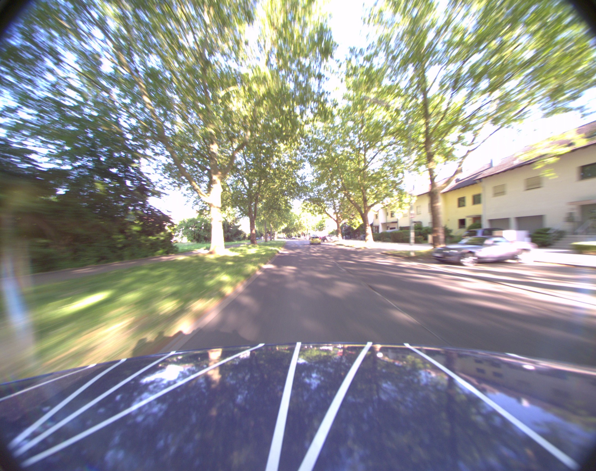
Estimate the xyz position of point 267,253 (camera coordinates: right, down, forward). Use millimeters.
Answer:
(-2714, 1315, 17708)

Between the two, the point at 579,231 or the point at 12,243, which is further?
the point at 579,231

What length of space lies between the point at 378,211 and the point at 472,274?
38.5 m

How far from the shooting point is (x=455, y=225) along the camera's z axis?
2734cm

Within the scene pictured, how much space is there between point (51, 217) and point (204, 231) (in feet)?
141

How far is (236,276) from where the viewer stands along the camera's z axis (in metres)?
8.17

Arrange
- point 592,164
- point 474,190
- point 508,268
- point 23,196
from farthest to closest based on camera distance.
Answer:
point 474,190 → point 592,164 → point 23,196 → point 508,268

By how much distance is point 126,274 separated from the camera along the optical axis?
8465 millimetres

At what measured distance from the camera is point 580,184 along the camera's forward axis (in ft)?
47.5

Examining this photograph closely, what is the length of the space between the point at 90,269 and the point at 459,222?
35149mm

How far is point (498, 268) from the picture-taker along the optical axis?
8.82 m

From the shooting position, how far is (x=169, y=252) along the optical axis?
1917 cm

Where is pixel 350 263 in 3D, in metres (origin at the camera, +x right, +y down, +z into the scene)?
(2.91, 1.46, 11.86)

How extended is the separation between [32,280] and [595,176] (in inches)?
1201

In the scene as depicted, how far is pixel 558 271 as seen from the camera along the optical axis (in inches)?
306

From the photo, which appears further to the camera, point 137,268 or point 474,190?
point 474,190

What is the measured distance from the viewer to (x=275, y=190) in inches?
1183

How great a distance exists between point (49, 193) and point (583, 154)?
31941 millimetres

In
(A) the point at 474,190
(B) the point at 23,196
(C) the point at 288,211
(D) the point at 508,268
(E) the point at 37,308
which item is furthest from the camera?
(C) the point at 288,211

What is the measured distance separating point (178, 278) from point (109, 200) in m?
10.6

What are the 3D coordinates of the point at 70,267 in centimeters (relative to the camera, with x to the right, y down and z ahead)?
(-1179, 150, 1077)

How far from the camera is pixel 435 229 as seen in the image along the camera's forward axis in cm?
1246

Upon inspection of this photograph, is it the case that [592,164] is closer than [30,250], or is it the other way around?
[30,250]
